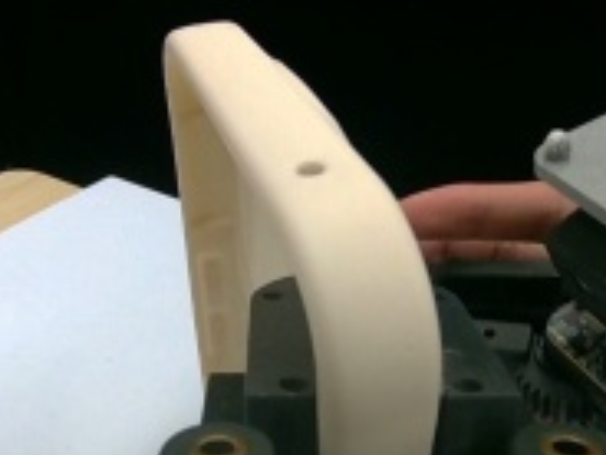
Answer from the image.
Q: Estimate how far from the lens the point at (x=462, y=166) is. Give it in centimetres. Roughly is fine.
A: The photo places the point at (x=462, y=166) at a depth of 103 centimeters.
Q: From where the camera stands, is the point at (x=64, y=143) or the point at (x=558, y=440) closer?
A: From the camera's viewpoint, the closer of the point at (x=64, y=143) and the point at (x=558, y=440) is the point at (x=558, y=440).
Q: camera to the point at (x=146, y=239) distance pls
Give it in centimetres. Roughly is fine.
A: The distance from the camera to the point at (x=146, y=239) comes out to 49 centimeters.
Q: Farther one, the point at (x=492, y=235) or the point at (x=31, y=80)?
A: In terms of distance to the camera, between the point at (x=492, y=235) and the point at (x=31, y=80) the larger belongs to the point at (x=31, y=80).
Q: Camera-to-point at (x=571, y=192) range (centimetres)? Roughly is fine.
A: From the lens, the point at (x=571, y=192) is about 16 centimeters away.
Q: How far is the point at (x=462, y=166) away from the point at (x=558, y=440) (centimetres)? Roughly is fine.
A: The real-world distance between the point at (x=462, y=166) and the point at (x=558, y=440) is approximately 98 centimeters.
